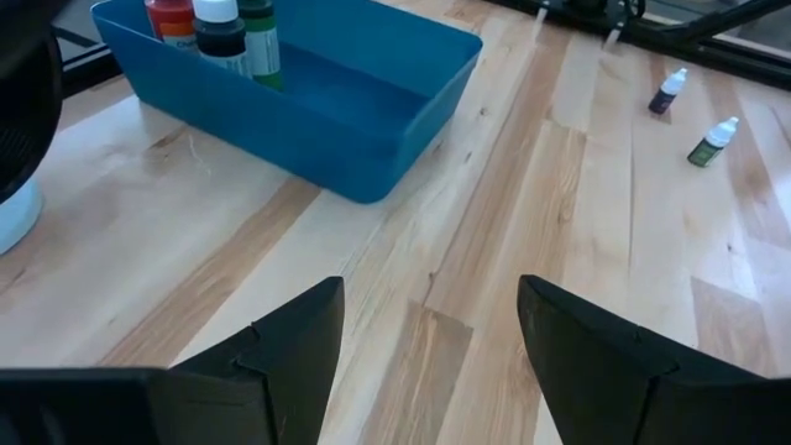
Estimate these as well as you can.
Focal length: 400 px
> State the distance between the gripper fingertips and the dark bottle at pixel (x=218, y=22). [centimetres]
25 cm.
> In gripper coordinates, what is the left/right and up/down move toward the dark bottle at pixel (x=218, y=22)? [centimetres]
Left: 13 cm / up: 9 cm.
